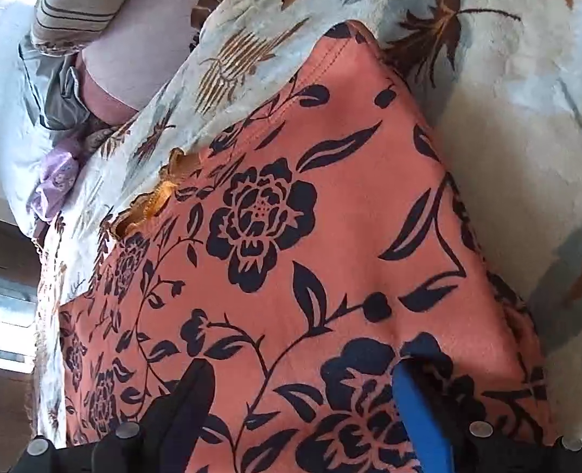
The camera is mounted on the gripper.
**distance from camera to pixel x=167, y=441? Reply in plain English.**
The distance from the camera to pixel x=167, y=441 is 70 mm.

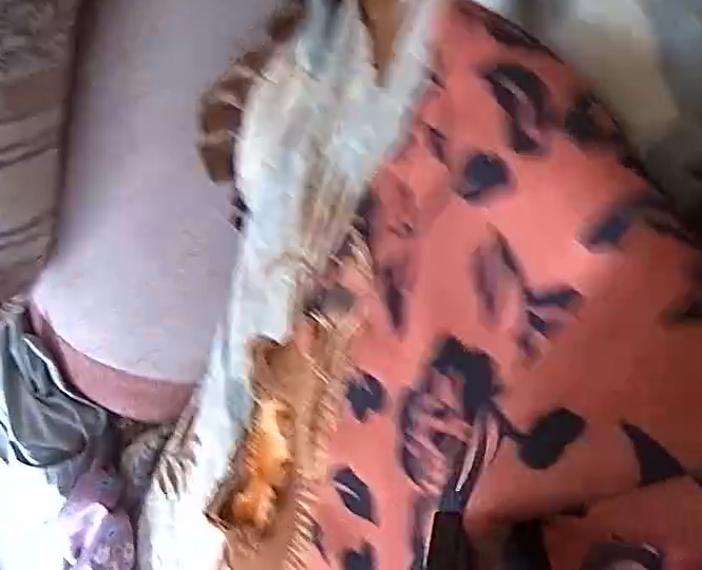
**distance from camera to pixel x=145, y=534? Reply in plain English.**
The distance from the camera to pixel x=145, y=534 is 651 mm.

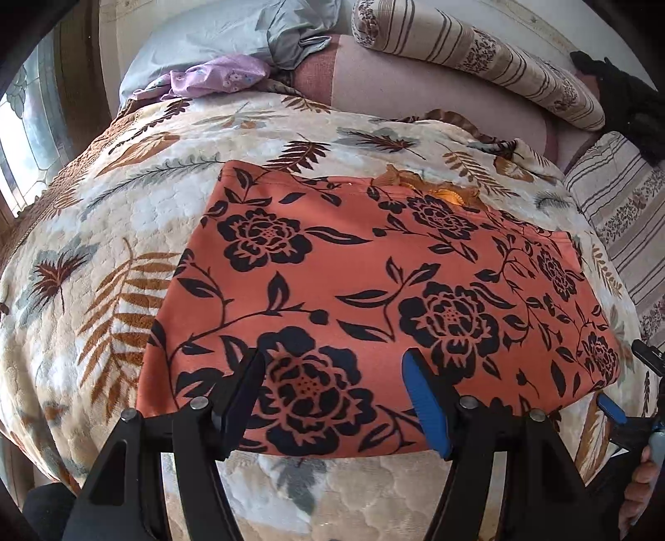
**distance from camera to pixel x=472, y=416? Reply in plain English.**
The distance from the camera to pixel x=472, y=416 is 65 mm.

